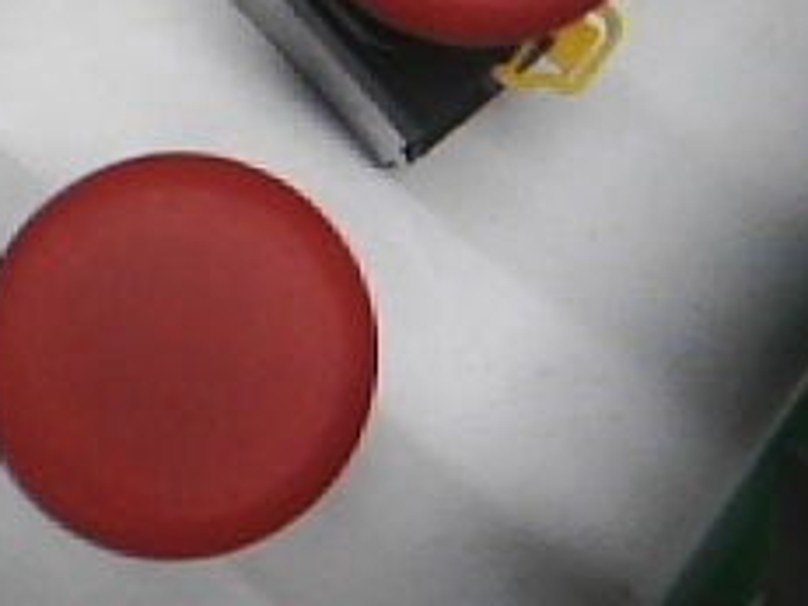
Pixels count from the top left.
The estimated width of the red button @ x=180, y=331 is 37 millimeters.
